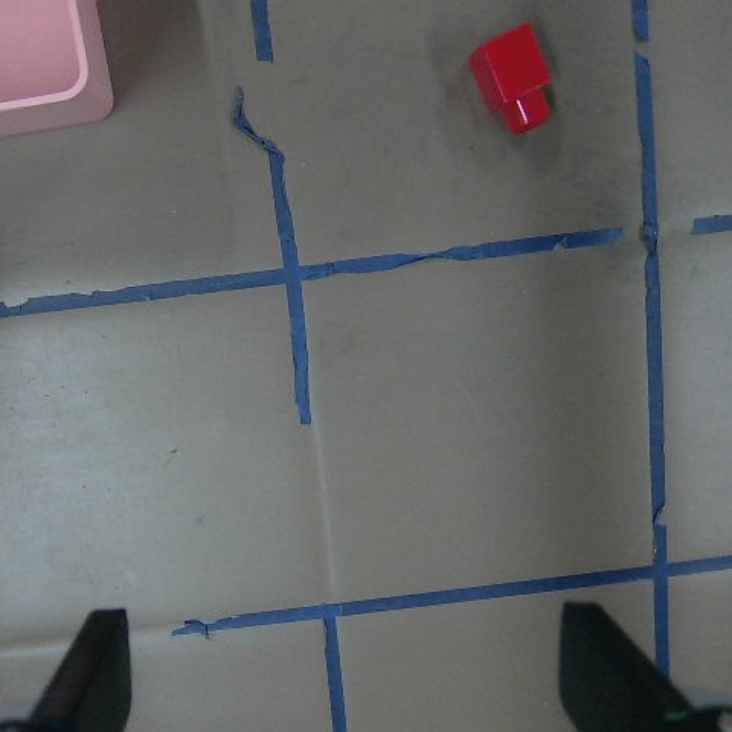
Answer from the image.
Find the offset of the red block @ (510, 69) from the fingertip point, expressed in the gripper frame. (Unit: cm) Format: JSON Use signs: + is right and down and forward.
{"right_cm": 11.9, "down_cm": -20.4, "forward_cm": 28.6}
